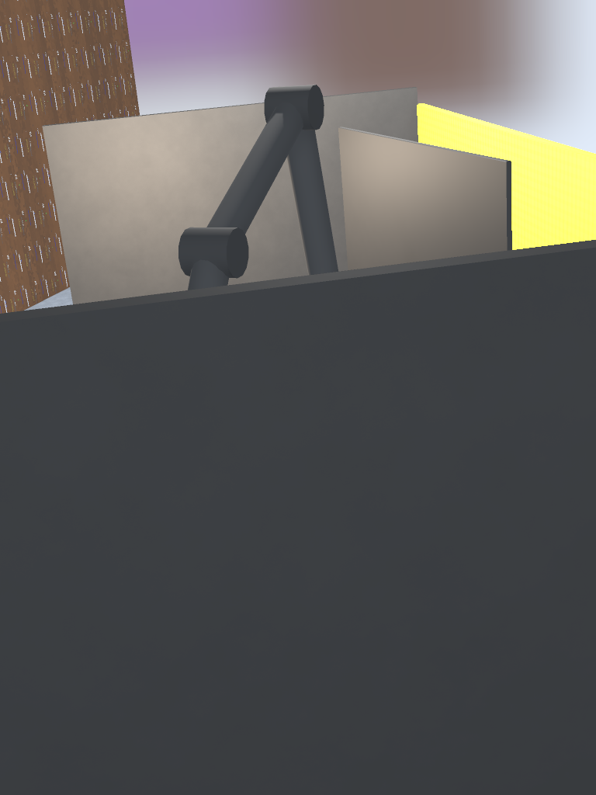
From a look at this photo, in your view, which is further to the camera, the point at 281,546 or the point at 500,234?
the point at 500,234

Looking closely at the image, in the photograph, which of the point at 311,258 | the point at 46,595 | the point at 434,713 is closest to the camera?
the point at 46,595

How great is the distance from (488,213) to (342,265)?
1.014 m

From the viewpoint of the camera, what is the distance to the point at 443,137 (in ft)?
7.026

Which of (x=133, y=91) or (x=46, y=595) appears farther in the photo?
(x=133, y=91)

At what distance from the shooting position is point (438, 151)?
1514 millimetres

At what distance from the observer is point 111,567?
2.248 ft

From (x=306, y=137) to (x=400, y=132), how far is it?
0.973m

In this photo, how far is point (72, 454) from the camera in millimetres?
653

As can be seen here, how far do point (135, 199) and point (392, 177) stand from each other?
801 mm

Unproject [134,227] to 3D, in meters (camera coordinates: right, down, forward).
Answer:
(-0.372, -0.388, 2.305)

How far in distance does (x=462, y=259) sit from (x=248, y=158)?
71.3 centimetres

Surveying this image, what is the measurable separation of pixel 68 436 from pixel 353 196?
4.239ft

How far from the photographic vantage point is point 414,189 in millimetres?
1614

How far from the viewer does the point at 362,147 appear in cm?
177.4

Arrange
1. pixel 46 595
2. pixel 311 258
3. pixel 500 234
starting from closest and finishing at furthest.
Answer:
pixel 46 595 < pixel 500 234 < pixel 311 258

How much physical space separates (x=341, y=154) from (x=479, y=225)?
0.499 meters

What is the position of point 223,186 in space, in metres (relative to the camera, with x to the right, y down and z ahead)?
(-0.170, -0.480, 2.305)

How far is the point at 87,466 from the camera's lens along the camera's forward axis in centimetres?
65.7

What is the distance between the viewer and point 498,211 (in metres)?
1.390

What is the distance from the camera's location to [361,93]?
2.281m

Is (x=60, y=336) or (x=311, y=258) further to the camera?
(x=311, y=258)

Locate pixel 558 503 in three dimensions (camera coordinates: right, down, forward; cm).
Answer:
(18.6, 7.6, 72.4)
